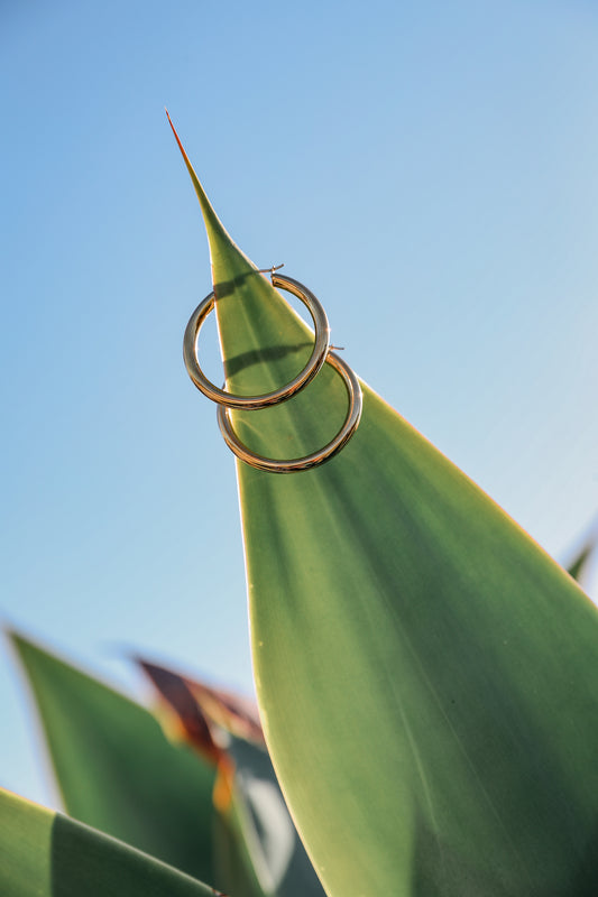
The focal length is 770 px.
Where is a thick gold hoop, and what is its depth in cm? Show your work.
Pixel: (276, 392)
Edge pixels: (189, 375), (329, 327)
Size in the image = sqrt((329 - 189)**2 + (375 - 327)**2) = 148 px
Physical size ~ 3.4 cm
Depth = focal length * physical size / size in the image = 770 * 3.4 / 148 = 17.7 cm
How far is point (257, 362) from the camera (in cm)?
18.0
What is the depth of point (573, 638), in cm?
16.5
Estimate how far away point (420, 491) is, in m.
0.173
